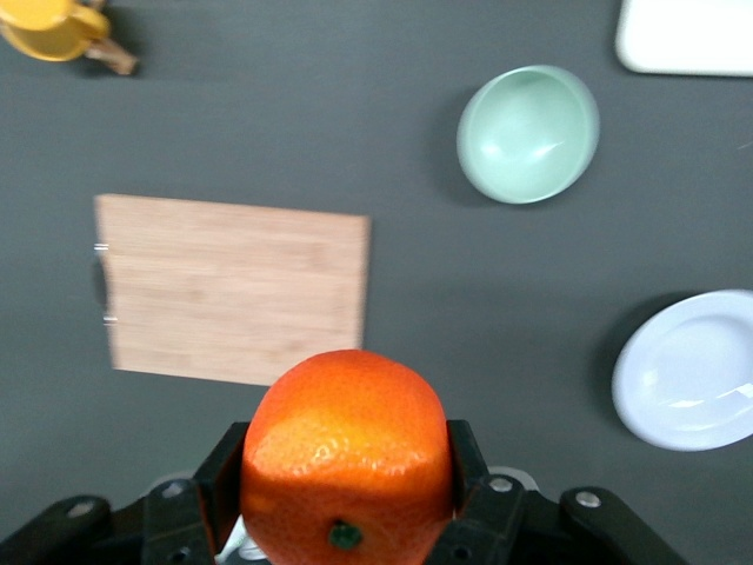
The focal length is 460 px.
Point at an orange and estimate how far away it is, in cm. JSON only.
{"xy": [346, 471], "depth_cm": 11.9}
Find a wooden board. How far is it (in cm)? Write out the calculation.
Pixel: (231, 293)
Edges: (107, 282), (364, 304)
Size in pixels = sqrt((364 - 107)^2 + (304 - 282)^2) = 258 px
Actual size: about 33.3 cm
Distance = focal length * actual size / size in pixels = 460 * 33.3 / 258 = 59.4 cm
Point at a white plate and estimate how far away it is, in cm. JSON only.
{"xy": [684, 370], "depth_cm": 58.7}
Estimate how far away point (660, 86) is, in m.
0.496
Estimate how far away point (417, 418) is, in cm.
13.3
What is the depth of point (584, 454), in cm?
64.2
